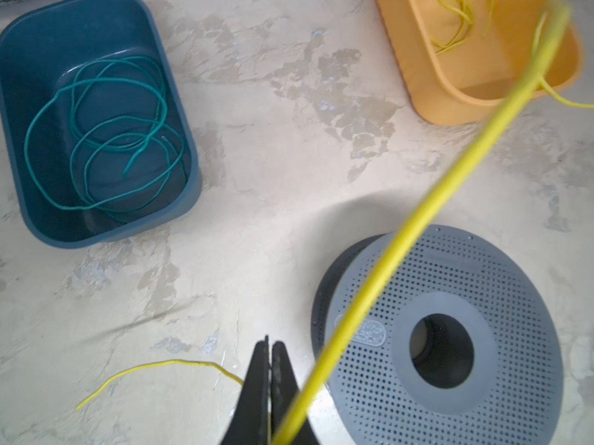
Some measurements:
the depth at pixel <177, 15>?
Approximately 317 mm.

Tell me how far into the scene pixel <316, 198> sits, measured from the camera.
Approximately 300 mm.

Say whether pixel <348, 147> is located less than 170 mm from the camera that shot this. Return a boolean.
False

camera to pixel <211, 257> distance pls
Approximately 276 mm.

Camera distance of pixel <6, 242>?
Approximately 251 mm.

Check: pixel <96, 356> nearer than 100 mm to camera? Return a boolean.
False

Please compute the straight-line distance between pixel <6, 242> and pixel <208, 139>.
Approximately 254 mm.

